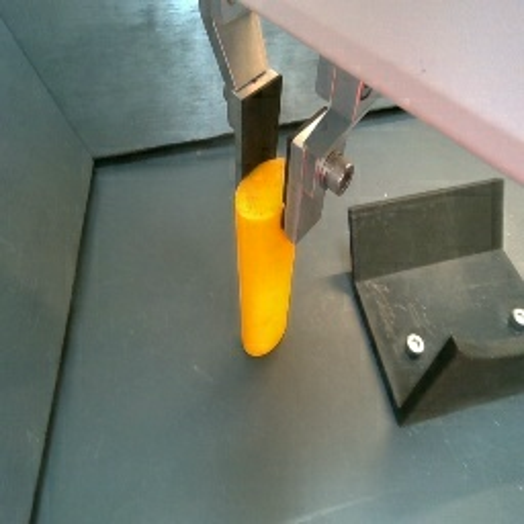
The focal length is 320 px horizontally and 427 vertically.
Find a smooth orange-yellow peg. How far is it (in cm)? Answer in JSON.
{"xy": [267, 256], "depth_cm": 16.3}
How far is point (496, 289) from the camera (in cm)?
22.5
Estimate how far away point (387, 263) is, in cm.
23.2
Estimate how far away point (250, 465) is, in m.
0.183
